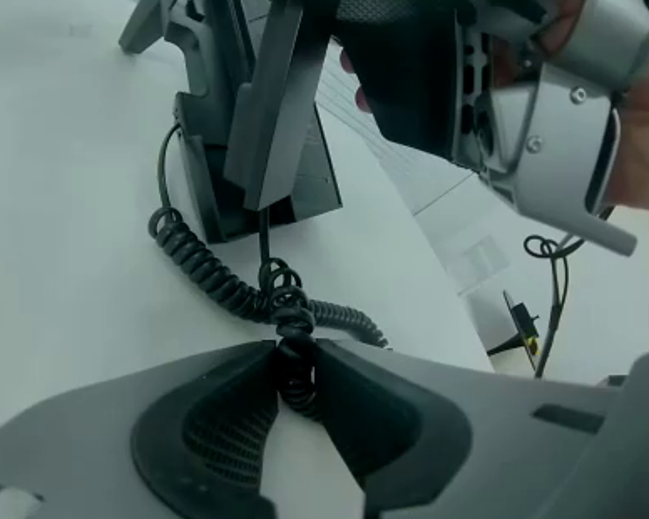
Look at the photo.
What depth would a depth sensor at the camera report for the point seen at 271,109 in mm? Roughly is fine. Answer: 81 mm
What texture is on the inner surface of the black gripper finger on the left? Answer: Raised ridges
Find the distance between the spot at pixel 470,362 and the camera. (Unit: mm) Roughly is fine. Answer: 335 mm
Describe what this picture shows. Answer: A gripper with black fingertips reaches toward black coiled cords hanging from dark devices against a pale surface, with a hand in a grey mechanical device at the upper right.
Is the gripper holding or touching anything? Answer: A black coiled cord lies between its fingers, but it isn't clear whether they are gripping it.
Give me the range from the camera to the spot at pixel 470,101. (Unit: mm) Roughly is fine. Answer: 101 mm
